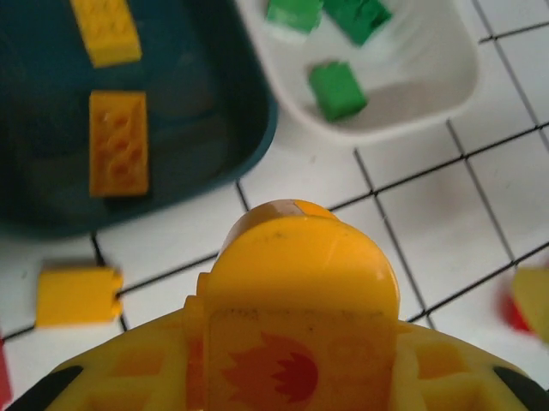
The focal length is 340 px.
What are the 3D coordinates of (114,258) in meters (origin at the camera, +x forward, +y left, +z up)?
(0.214, 0.100, -0.032)

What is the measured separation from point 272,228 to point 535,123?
37.7 cm

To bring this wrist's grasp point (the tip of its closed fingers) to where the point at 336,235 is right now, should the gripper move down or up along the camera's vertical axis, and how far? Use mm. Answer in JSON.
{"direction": "up", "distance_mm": 29}

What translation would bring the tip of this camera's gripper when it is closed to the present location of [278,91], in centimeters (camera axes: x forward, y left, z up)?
(9.3, -0.2, 9.8)

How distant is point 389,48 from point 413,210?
5.58 inches

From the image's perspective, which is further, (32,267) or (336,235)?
(32,267)

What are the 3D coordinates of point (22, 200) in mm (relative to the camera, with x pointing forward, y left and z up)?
(198, 148, 4)

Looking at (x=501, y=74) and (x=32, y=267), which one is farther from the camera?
(x=501, y=74)

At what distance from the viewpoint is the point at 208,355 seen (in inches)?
2.48

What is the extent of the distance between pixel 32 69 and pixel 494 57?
1.300ft

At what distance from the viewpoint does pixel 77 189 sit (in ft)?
0.699

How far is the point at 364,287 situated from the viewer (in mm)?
65

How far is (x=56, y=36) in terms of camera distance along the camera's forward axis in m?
0.229

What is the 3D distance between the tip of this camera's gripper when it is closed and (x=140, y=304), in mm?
148

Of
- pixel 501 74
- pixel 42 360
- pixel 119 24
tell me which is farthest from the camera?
pixel 501 74

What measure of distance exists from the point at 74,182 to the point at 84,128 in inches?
1.46

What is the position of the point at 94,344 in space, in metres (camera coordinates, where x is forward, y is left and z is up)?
(0.202, 0.107, -0.083)

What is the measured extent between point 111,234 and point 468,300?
0.891 feet

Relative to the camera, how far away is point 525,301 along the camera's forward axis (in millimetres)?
162

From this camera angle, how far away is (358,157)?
271mm

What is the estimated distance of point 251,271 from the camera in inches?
2.49

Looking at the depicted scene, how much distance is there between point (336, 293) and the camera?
2.53 inches

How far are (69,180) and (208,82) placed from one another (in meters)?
0.115

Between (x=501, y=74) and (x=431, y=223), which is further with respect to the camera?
(x=501, y=74)

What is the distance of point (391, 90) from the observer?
0.287 meters

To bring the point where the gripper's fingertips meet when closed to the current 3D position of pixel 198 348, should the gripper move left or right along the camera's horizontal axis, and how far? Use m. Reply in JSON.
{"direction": "left", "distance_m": 0.017}

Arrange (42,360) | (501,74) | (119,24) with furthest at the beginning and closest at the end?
1. (501,74)
2. (119,24)
3. (42,360)
